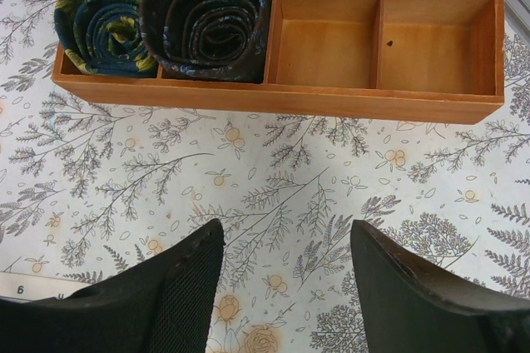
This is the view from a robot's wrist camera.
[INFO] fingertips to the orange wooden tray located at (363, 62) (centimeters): 22
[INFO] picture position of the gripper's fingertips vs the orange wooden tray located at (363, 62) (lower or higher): lower
